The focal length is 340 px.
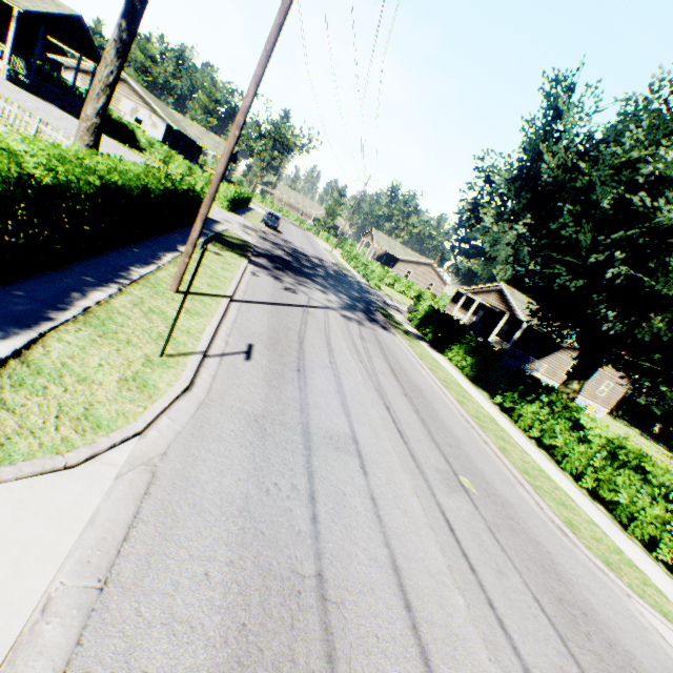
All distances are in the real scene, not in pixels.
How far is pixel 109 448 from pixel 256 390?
2.96 meters

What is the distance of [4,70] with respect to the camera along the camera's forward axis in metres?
22.1

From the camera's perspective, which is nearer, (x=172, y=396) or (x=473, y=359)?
(x=172, y=396)

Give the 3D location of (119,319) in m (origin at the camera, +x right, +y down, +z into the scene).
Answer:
(-4.04, -0.32, 6.25)

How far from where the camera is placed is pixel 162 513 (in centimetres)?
355

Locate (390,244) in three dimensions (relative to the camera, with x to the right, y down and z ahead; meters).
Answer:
(9.50, -16.13, 59.00)

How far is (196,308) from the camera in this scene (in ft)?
27.5

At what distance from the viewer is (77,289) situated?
21.1 ft

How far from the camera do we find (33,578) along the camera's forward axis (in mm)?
2596

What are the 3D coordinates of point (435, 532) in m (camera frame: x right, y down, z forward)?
(1.63, 3.21, 5.51)

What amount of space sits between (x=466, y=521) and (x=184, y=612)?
201 inches

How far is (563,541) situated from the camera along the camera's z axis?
7.42m

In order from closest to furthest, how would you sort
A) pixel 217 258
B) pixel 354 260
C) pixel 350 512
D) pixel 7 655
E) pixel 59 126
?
pixel 7 655 < pixel 350 512 < pixel 217 258 < pixel 59 126 < pixel 354 260

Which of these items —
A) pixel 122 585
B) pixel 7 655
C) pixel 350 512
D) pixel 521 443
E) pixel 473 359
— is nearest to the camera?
pixel 7 655

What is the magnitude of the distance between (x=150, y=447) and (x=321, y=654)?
289cm

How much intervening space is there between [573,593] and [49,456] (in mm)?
8170

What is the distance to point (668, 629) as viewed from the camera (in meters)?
6.38

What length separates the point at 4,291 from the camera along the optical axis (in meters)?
5.33

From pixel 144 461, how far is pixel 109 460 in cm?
35

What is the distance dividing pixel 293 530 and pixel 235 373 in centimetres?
346

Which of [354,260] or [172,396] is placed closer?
[172,396]

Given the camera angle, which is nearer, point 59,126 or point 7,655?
point 7,655

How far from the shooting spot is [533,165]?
528 inches
